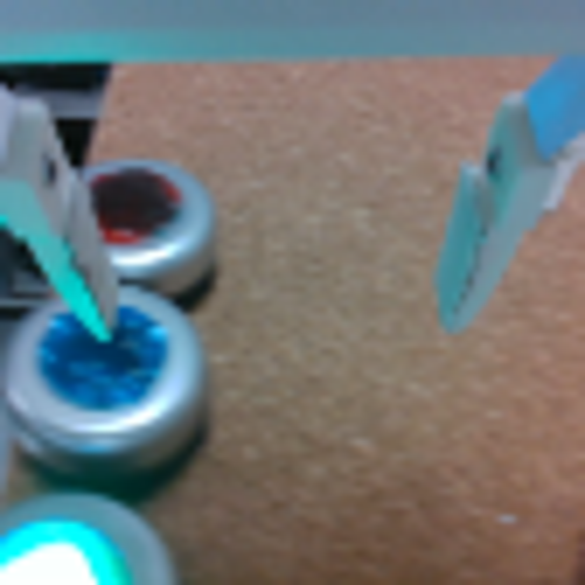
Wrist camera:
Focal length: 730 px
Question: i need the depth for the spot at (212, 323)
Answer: About 31.2 centimetres.

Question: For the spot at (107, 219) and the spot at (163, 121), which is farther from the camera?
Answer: The spot at (163, 121).

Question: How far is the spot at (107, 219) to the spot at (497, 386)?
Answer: About 17.0 centimetres.

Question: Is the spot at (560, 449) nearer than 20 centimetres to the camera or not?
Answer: No.

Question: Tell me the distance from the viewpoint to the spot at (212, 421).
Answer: About 28.1 centimetres.

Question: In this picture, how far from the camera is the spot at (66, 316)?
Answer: About 25.3 centimetres.

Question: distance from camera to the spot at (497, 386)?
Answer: About 29.9 centimetres.

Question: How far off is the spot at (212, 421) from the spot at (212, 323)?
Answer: About 4.8 centimetres.

